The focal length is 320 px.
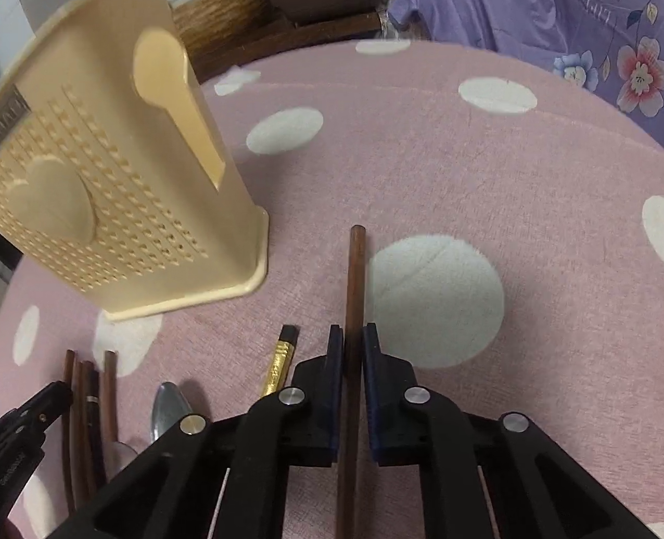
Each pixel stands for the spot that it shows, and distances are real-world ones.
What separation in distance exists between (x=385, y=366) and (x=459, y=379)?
4.4 centimetres

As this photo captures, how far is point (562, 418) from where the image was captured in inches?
3.76

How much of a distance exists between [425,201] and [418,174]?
0.024 metres

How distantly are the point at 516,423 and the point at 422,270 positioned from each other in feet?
0.313

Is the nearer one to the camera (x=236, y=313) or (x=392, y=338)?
(x=392, y=338)

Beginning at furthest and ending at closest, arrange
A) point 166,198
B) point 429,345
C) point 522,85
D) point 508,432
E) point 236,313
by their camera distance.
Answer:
point 522,85 → point 236,313 → point 429,345 → point 166,198 → point 508,432

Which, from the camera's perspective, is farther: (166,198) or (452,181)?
(452,181)

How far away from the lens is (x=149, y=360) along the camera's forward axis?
0.162 meters

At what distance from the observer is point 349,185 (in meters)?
0.195

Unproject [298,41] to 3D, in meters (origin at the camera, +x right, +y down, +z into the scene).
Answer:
(-0.073, -0.440, 0.506)

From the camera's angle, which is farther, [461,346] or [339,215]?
[339,215]

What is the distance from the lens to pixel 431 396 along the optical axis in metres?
0.080

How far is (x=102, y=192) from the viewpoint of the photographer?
0.331ft

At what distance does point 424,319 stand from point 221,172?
116 mm

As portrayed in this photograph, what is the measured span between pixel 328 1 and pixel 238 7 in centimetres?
21.5

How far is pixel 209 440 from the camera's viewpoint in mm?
68

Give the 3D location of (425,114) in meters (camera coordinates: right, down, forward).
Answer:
(0.072, -0.120, 0.220)

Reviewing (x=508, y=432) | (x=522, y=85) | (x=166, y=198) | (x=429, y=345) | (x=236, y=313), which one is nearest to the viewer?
(x=508, y=432)

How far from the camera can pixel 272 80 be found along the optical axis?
332 mm

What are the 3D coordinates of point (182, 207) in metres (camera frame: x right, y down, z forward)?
(-0.060, -0.024, 0.117)

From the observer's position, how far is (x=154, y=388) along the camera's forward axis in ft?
0.496

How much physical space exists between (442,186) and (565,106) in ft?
0.528

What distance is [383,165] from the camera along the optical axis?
199 millimetres
